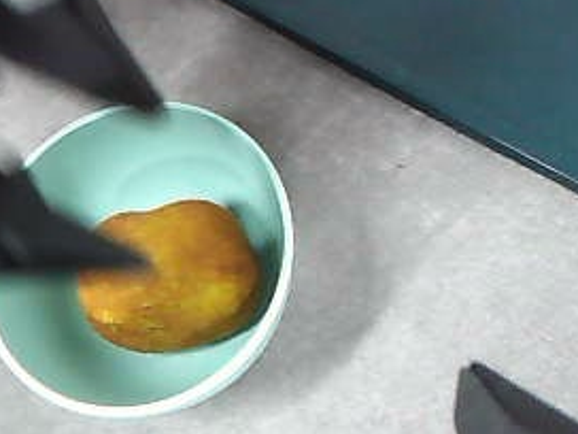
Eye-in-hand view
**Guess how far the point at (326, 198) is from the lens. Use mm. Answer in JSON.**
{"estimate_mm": 396}

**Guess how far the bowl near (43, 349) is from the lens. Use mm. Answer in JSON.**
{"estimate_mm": 354}

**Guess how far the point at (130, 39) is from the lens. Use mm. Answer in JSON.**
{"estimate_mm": 442}

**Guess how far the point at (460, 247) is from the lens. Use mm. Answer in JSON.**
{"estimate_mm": 379}

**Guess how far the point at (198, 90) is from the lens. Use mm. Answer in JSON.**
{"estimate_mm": 426}

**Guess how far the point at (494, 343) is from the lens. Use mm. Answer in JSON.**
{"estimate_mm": 364}

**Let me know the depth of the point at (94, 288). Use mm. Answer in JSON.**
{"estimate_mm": 348}

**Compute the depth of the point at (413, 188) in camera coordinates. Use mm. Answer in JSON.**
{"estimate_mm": 391}

